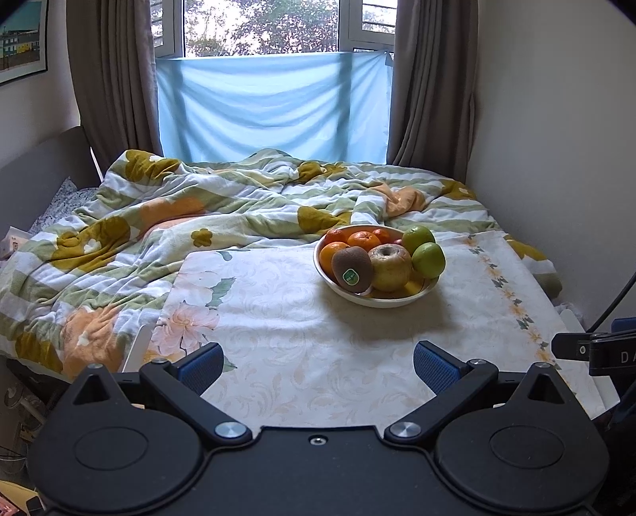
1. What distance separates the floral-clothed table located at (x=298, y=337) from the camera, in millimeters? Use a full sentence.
The floral-clothed table located at (x=298, y=337) lies at roughly 368 mm from the camera.
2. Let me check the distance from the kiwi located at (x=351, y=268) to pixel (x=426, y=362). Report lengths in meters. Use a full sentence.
The kiwi located at (x=351, y=268) and pixel (x=426, y=362) sit about 0.254 m from each other.
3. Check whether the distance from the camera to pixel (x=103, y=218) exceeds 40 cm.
Yes
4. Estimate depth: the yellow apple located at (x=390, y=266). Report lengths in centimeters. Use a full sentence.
The depth of the yellow apple located at (x=390, y=266) is 38.8 cm.
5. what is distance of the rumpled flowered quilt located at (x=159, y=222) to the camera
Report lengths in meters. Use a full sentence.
The rumpled flowered quilt located at (x=159, y=222) is at a depth of 0.879 m.
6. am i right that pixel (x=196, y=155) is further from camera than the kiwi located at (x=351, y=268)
Yes
